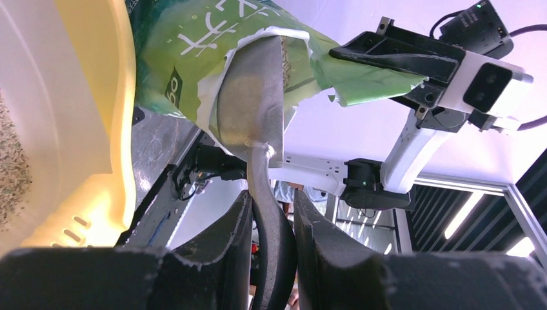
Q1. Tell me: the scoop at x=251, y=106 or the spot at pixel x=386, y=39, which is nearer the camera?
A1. For the scoop at x=251, y=106 versus the spot at pixel x=386, y=39, closer to the camera is the scoop at x=251, y=106.

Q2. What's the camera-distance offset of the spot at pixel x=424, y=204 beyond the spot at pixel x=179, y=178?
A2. The depth gap between the spot at pixel x=179, y=178 and the farther spot at pixel x=424, y=204 is 354.9 centimeters.

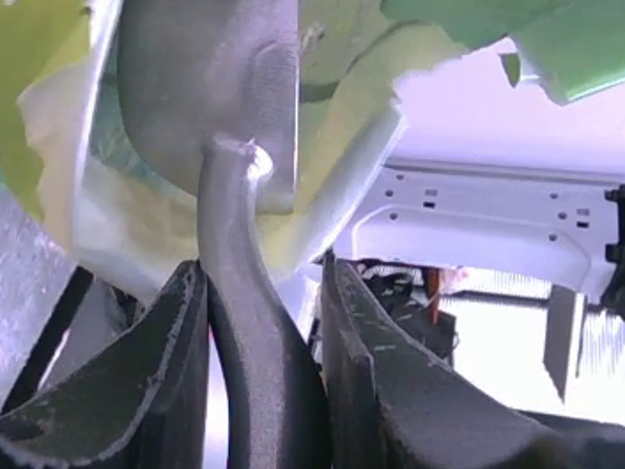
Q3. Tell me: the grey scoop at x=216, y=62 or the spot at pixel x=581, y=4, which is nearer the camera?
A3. For the grey scoop at x=216, y=62 versus the spot at pixel x=581, y=4, closer to the camera is the grey scoop at x=216, y=62.

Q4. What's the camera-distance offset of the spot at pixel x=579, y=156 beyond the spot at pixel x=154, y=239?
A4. The depth gap between the spot at pixel x=154, y=239 and the farther spot at pixel x=579, y=156 is 70.1 centimeters.

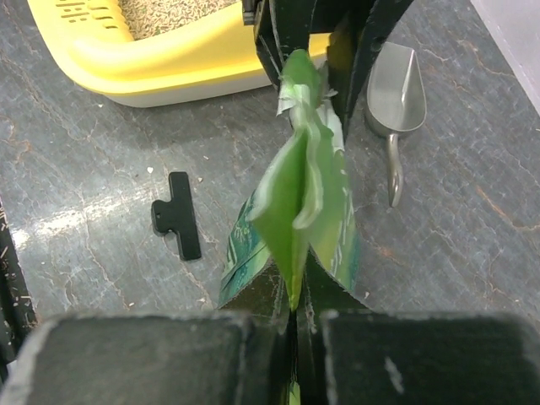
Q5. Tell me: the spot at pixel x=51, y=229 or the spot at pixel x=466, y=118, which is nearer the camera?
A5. For the spot at pixel x=51, y=229 versus the spot at pixel x=466, y=118, closer to the camera is the spot at pixel x=51, y=229.

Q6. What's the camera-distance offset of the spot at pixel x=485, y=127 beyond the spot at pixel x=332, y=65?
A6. The depth gap between the spot at pixel x=332, y=65 and the farther spot at pixel x=485, y=127 is 26.7 centimeters.

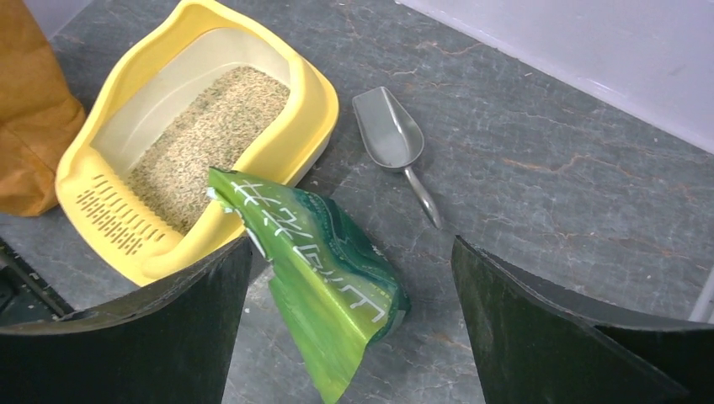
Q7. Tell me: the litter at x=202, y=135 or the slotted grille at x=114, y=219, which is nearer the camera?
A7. For the litter at x=202, y=135 versus the slotted grille at x=114, y=219, closer to the camera is the slotted grille.

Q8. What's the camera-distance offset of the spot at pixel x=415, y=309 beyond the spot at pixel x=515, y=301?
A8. The depth gap between the spot at pixel x=515, y=301 and the farther spot at pixel x=415, y=309 is 38.7 centimeters.

